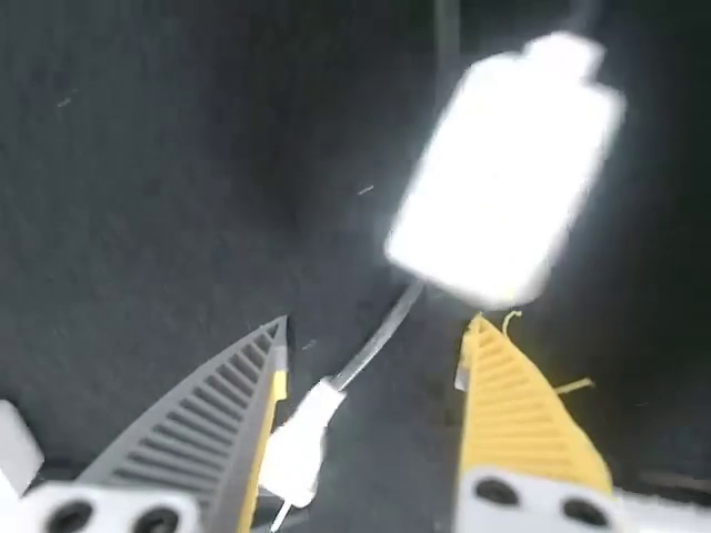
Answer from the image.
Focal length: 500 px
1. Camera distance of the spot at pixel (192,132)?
132 millimeters
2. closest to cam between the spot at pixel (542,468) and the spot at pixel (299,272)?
the spot at pixel (542,468)
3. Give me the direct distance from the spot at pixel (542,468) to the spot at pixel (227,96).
107 millimeters
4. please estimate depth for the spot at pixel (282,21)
122 millimeters
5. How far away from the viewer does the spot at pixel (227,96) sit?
128 millimeters
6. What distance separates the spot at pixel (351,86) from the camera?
127 millimeters
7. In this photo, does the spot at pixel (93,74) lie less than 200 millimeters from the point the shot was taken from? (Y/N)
Y
